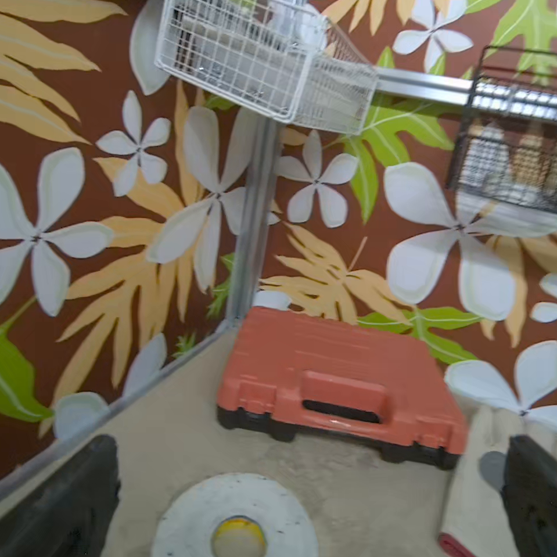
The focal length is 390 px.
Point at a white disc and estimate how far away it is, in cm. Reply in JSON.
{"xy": [236, 533], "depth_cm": 30.0}
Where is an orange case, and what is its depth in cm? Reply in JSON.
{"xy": [334, 396], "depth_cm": 42.4}
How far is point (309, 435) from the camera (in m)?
0.422
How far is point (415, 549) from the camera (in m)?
0.326
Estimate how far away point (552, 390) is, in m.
0.560
